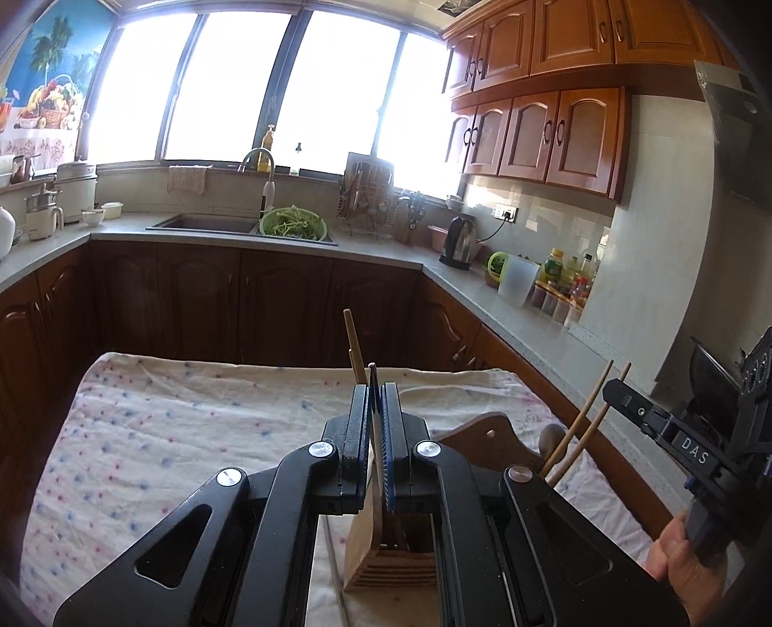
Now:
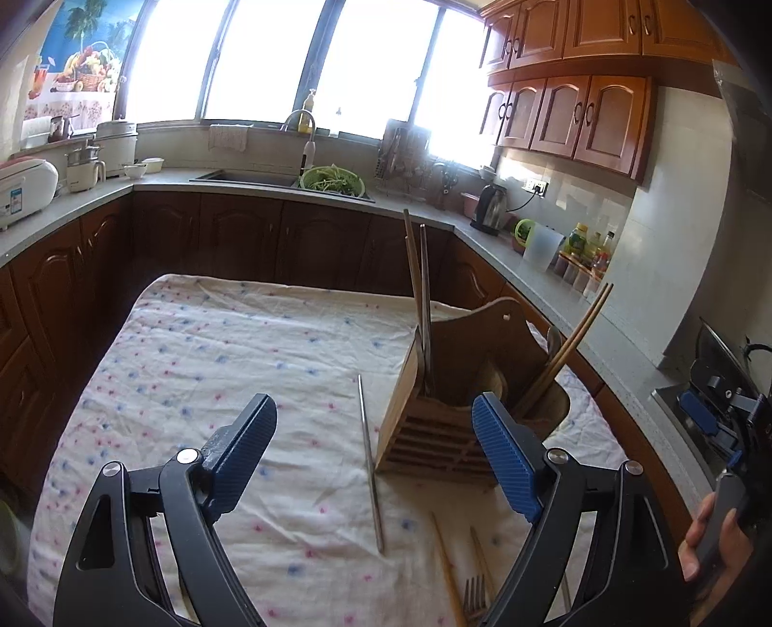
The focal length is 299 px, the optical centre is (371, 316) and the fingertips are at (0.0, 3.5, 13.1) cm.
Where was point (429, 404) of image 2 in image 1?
[392, 557]
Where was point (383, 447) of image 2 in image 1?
[349, 572]
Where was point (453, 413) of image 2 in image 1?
[423, 560]
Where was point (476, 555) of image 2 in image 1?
out of view
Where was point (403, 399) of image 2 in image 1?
[362, 546]
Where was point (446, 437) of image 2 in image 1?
[417, 572]
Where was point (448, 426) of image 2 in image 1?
[418, 567]
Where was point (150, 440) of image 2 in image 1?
[103, 556]
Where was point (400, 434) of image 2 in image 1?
[364, 573]
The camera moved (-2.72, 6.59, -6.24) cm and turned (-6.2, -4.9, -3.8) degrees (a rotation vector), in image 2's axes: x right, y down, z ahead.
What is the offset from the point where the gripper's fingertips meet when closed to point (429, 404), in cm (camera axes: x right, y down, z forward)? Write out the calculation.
Match in image 1: (392, 557)
Lens distortion: too large to triangulate
Depth ≈ 21.3 cm
Right of the camera ≈ 4.3 cm
Down from the camera ≈ 6.6 cm
From the fingertips = (right, down, depth) − fingertips = (4.3, 6.6, 21.3) − (0.0, 3.5, 13.1) = (4.3, 3.1, 8.2) cm
Between the fingers? no
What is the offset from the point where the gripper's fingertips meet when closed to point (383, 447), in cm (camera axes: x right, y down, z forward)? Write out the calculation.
Match in image 1: (349, 572)
Lens distortion: too large to triangulate
Depth ≈ 25.7 cm
Right of the camera ≈ 1.1 cm
Down from the camera ≈ 12.1 cm
From the fingertips = (right, down, depth) − fingertips = (1.1, 12.1, 25.7) − (0.0, 3.5, 13.1) = (1.1, 8.6, 12.6) cm
Between the fingers? no
